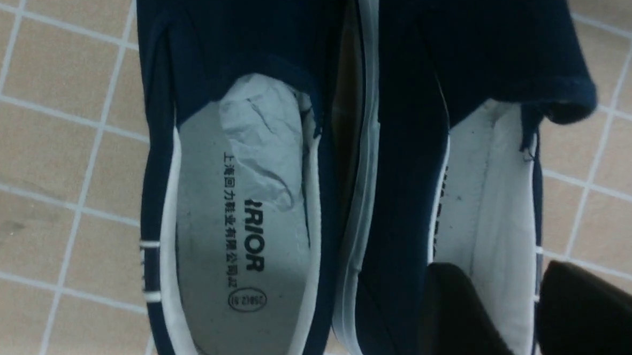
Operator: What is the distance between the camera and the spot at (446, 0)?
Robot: 15.7 cm.
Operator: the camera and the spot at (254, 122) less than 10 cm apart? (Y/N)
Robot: N.
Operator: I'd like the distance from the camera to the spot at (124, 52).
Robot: 22.9 cm.
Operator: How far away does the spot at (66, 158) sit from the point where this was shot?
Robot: 22.9 cm.
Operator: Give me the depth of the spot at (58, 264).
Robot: 23.0 cm.
